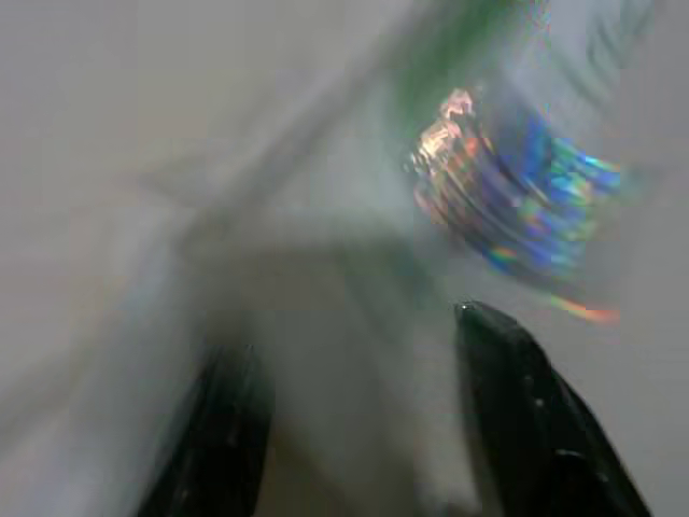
Say the depth of pixel [391, 317]. Tell me briefly. -> 0.107 meters or so.
Say the depth of pixel [166, 428]. Tell me briefly. -> 0.078 meters or so.
Say the depth of pixel [444, 295]. Tell me briefly. -> 0.112 meters or so.
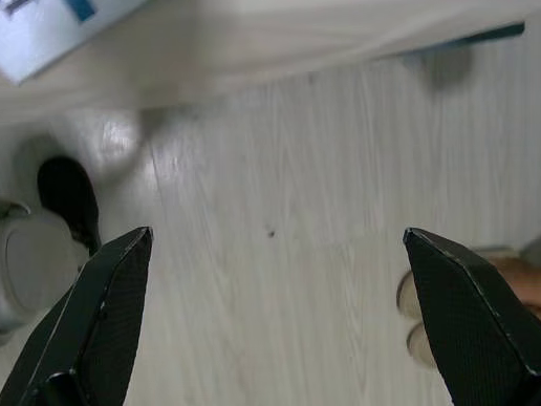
Say the depth of pixel [261, 259]. Tell me briefly. -> 0.744 meters or so.
Say the depth of pixel [494, 359]. Tell me briefly. -> 0.077 meters or so.
Say the depth of pixel [405, 340]. Tell me briefly. -> 0.870 meters or so.
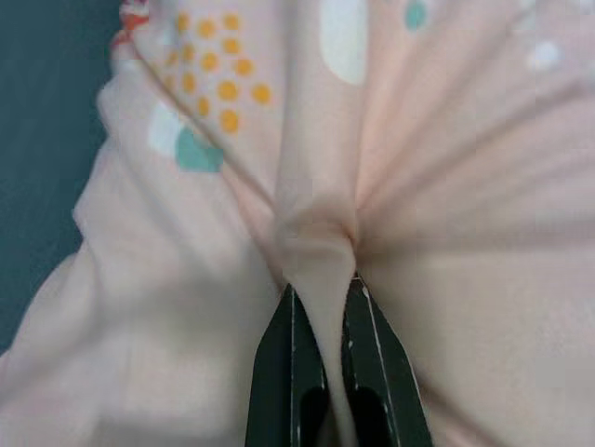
Say the depth of pixel [335, 295]. Tell me briefly. -> 0.077 meters or so.
Say the depth of pixel [226, 413]. Tell me briefly. -> 0.089 meters or so.
Say the depth of pixel [138, 226]. Tell me briefly. -> 0.107 meters or so.
